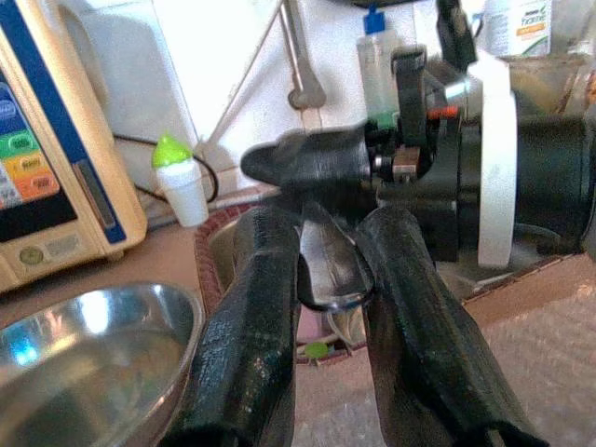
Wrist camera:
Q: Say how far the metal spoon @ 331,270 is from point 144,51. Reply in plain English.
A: Somewhere around 52.0 cm.
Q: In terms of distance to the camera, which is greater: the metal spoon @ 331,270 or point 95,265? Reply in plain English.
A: Point 95,265 is further.
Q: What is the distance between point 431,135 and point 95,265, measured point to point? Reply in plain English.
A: It comes to 40.5 cm.
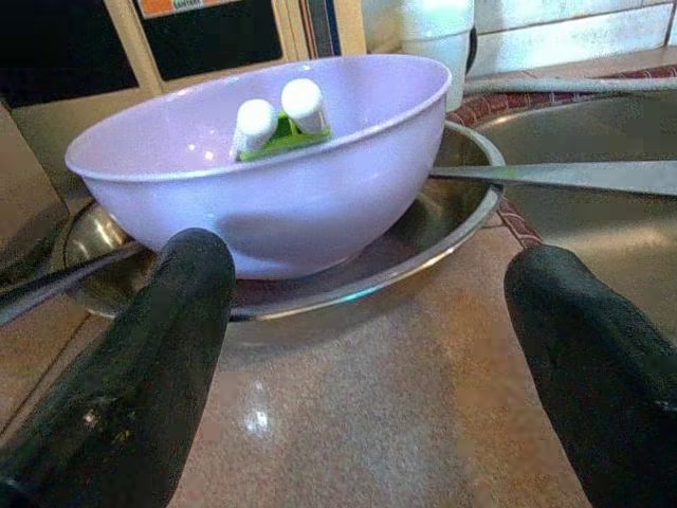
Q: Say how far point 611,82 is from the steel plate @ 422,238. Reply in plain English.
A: Somewhere around 26.7 cm.
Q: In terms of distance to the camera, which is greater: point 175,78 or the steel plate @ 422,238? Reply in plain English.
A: Point 175,78 is further.
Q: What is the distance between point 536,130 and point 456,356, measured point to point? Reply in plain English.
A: It comes to 27.4 cm.
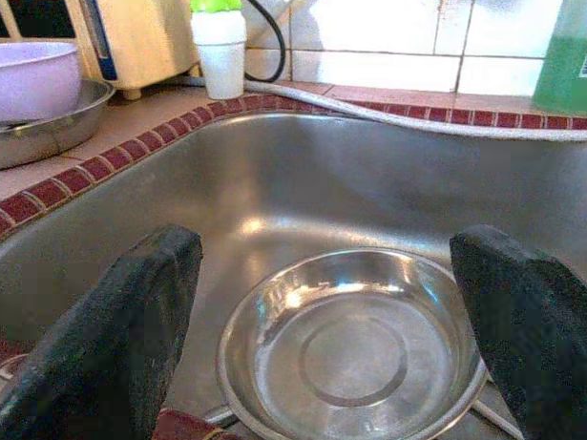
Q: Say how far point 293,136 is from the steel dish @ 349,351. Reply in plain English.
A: Somewhere around 22.9 cm.
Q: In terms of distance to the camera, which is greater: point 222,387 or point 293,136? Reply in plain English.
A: Point 293,136 is further.
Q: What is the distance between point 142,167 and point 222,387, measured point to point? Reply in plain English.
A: It comes to 18.4 cm.
